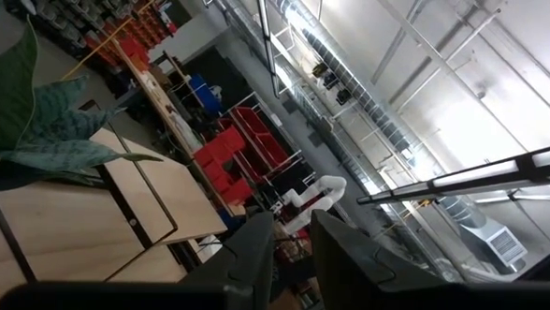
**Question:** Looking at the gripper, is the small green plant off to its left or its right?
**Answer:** Left.

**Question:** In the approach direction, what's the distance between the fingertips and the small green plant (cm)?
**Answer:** Approximately 18.5 cm.

